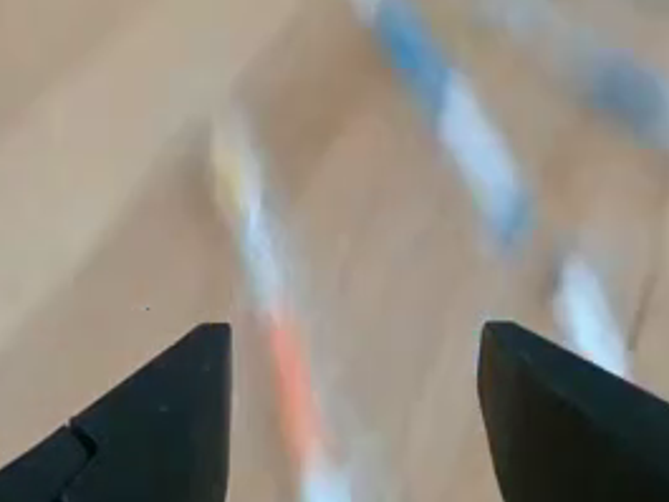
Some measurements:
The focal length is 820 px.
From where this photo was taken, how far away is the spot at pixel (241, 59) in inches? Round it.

13 inches

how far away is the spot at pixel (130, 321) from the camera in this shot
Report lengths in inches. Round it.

10 inches

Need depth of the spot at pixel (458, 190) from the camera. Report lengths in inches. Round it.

13 inches

